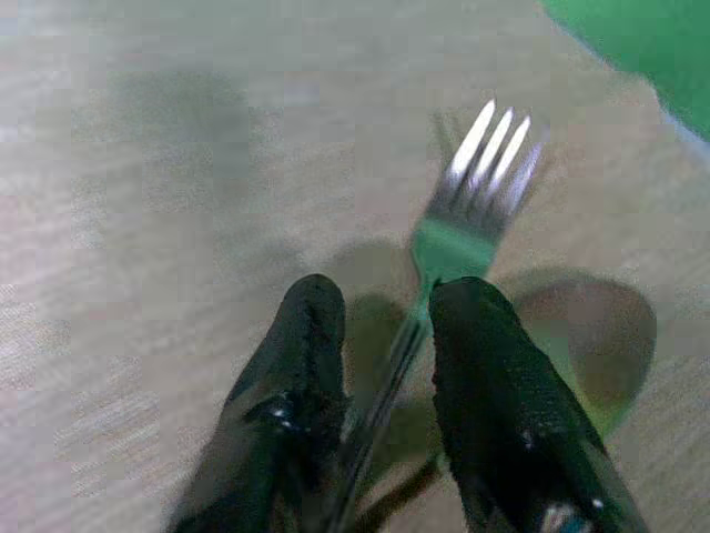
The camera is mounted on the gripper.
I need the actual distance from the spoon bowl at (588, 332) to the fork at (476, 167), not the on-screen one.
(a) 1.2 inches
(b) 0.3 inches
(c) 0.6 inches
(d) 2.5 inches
d
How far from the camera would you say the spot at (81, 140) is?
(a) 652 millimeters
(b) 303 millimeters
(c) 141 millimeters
c
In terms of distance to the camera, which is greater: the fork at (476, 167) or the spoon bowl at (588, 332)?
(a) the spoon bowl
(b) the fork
b
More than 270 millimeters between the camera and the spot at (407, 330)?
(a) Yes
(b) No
b
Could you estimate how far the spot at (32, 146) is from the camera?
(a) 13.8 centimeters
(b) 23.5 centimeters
a
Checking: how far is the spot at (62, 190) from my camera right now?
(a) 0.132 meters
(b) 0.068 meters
a
